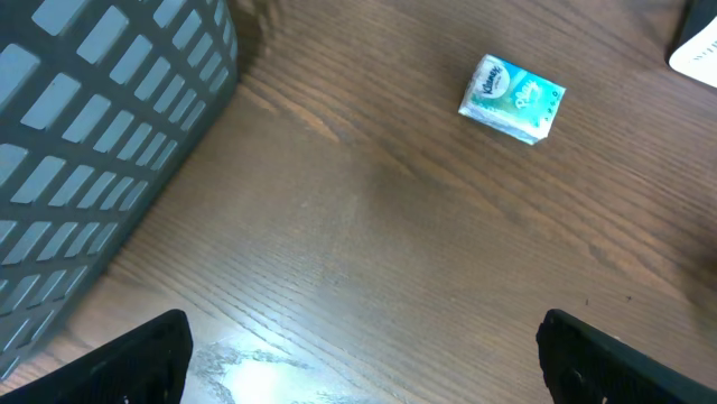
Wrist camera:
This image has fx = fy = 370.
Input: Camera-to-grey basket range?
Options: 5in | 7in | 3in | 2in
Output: 7in
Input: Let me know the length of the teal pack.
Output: 3in
